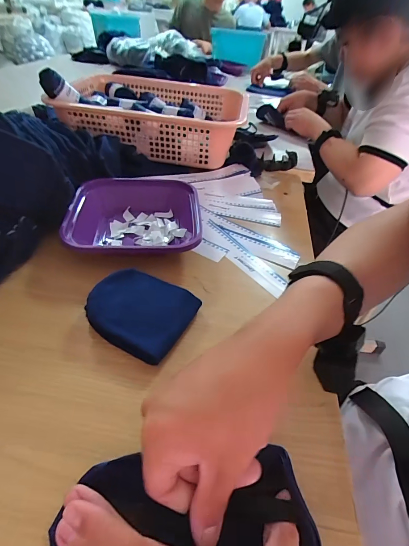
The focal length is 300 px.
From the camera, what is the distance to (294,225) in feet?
1.71

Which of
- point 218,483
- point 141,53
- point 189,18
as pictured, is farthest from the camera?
point 189,18

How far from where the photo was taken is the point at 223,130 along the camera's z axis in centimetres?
55.1

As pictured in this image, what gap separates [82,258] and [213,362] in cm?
27.2

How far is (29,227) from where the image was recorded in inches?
14.79

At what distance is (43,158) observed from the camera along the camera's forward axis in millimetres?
380

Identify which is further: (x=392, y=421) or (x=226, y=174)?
(x=226, y=174)

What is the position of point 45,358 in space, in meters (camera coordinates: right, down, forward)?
(-0.156, 0.084, 0.296)

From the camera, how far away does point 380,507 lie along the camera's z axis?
1.004ft

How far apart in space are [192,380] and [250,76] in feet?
4.45

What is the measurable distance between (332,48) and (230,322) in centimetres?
139.6

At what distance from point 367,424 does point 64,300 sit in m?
0.39

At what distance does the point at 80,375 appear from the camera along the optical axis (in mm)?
286

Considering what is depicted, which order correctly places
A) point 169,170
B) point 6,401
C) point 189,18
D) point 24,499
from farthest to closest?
point 189,18
point 169,170
point 6,401
point 24,499

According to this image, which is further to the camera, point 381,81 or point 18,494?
point 381,81

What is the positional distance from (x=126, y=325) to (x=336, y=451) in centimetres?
22.1

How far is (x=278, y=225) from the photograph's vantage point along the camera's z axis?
0.51 metres

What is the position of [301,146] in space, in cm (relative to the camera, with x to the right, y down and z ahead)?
(24.4, -31.8, 75.8)

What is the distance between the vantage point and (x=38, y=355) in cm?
29.8

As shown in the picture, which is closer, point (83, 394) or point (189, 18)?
point (83, 394)

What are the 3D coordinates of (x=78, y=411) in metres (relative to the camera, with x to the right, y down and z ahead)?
(-0.110, 0.121, 0.262)

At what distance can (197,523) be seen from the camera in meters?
0.19

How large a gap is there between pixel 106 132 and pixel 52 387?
496 mm
